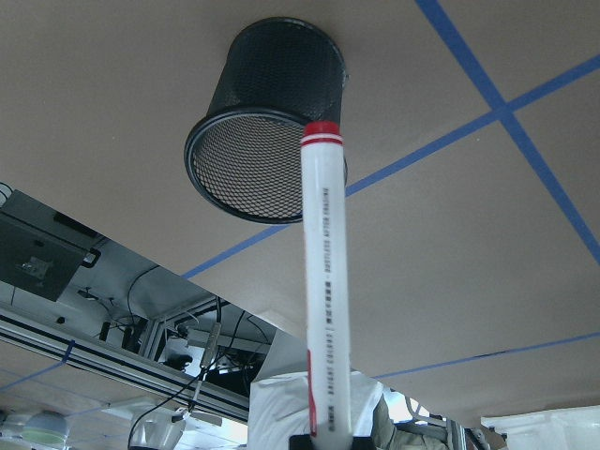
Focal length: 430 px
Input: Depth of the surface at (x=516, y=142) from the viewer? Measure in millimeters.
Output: roughly 323 mm
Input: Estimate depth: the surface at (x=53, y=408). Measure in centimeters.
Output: roughly 126.7 cm
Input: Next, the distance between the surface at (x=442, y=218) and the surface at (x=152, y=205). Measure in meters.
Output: roughly 0.278 m
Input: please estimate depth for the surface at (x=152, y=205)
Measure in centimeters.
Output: roughly 43.0 cm
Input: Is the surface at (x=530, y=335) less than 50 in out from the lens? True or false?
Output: true
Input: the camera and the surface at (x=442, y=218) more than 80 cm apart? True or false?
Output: false
